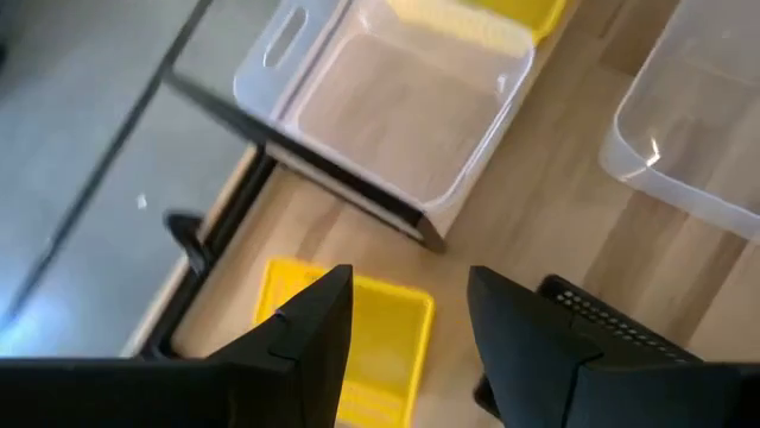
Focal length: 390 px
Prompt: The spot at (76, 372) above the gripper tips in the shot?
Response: No.

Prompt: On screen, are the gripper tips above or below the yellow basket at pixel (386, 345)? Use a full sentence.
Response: The gripper tips appear above the yellow basket at pixel (386, 345) in the image.

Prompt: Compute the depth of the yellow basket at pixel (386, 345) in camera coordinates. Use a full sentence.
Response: The yellow basket at pixel (386, 345) sits 0.368 m from the camera.

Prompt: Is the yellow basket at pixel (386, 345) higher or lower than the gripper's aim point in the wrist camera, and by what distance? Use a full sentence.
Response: In the wrist camera image, the vertical offset of the yellow basket at pixel (386, 345) from the gripper's pointing line is 0.185 m down.

